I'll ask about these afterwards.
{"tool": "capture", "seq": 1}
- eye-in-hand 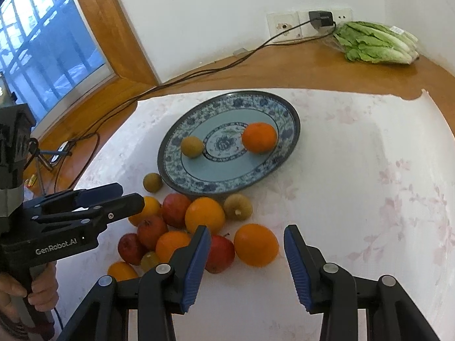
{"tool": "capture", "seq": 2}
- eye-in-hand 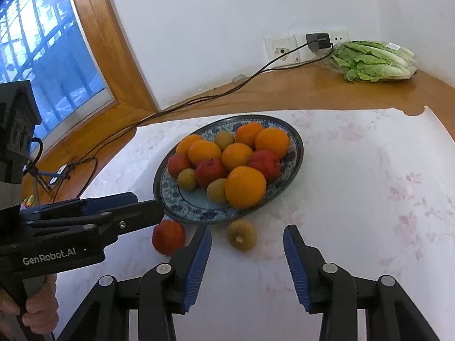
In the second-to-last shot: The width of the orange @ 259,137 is 37 mm.
